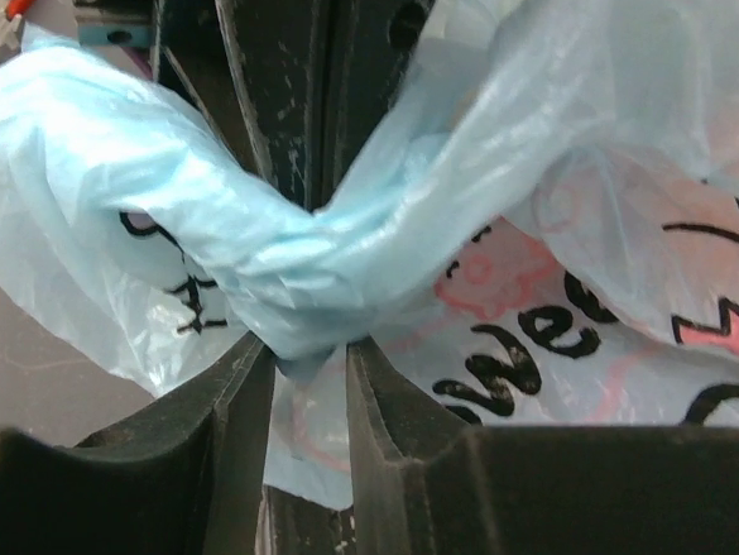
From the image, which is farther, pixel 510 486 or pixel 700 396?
pixel 700 396

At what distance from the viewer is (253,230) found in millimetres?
104

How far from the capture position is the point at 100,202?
11.3 centimetres

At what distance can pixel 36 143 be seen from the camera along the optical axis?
0.383 ft

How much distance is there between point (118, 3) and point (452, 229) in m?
0.10

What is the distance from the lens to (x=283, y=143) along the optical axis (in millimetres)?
107

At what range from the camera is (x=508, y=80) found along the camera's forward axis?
106mm

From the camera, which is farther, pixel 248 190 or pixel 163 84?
pixel 163 84

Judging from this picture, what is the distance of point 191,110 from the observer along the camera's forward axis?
0.419ft

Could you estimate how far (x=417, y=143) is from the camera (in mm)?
111

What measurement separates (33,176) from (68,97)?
0.02 meters

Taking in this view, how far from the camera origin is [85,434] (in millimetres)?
455

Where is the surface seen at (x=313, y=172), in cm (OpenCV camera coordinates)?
(-1.1, -2.1, 11.1)

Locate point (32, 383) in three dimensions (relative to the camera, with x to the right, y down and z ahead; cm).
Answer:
(-33.0, 10.4, 51.2)

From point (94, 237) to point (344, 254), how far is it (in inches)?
2.40

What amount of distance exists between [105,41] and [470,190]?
0.332 ft

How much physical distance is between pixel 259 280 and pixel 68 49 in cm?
7.8

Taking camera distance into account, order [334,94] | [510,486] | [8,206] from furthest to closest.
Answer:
1. [8,206]
2. [334,94]
3. [510,486]

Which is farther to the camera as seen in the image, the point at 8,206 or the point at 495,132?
the point at 8,206

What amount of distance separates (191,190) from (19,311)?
55.2 cm

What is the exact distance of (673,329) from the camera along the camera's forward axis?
0.15 metres

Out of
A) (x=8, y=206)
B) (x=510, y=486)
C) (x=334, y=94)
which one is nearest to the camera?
(x=510, y=486)

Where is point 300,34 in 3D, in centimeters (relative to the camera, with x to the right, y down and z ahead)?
(-1.2, -4.3, 9.6)
